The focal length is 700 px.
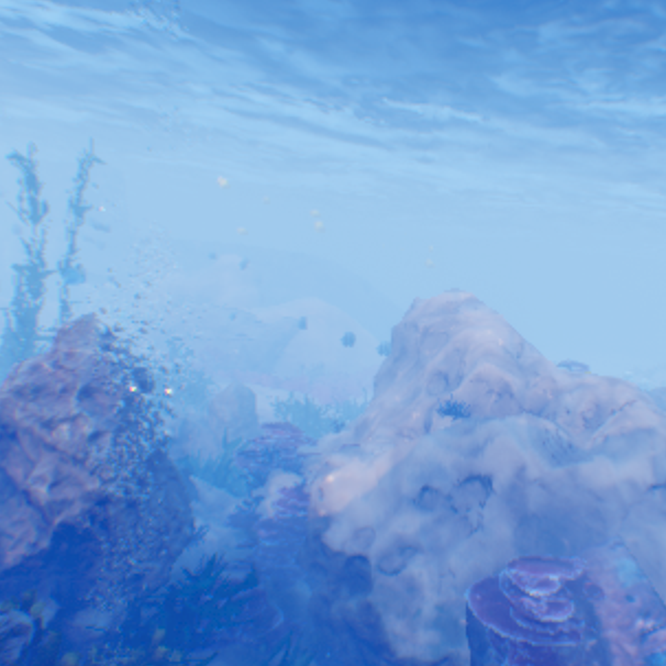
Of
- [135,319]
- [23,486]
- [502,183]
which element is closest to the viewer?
[23,486]

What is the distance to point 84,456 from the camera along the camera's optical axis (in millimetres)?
10197

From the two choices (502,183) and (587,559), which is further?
(502,183)

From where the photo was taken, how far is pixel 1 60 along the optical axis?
31.7 meters

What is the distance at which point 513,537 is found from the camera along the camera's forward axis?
1100cm

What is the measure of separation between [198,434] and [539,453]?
13.3m

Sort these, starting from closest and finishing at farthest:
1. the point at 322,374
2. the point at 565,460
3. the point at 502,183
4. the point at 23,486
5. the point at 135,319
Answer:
1. the point at 23,486
2. the point at 565,460
3. the point at 322,374
4. the point at 135,319
5. the point at 502,183

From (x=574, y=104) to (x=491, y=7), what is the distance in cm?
855

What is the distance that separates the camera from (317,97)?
2928 cm

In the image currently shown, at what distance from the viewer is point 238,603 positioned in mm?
11300

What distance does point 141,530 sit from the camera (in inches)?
412

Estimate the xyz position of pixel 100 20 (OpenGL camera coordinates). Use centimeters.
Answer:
(-702, 979, -2365)

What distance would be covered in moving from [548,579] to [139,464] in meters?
5.85

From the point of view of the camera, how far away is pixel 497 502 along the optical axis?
37.4 ft

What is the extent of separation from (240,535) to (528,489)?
5.91 m

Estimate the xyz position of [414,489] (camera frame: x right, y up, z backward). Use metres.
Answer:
(1.48, -2.70, -12.10)

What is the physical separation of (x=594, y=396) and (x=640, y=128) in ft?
55.3

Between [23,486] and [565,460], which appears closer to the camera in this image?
[23,486]

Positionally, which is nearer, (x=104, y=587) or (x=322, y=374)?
(x=104, y=587)

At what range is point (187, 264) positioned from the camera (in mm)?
51283

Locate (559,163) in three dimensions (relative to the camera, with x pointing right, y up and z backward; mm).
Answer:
(11980, 8873, -35329)

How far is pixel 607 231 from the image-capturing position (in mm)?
66890

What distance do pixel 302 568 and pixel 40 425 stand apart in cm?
580
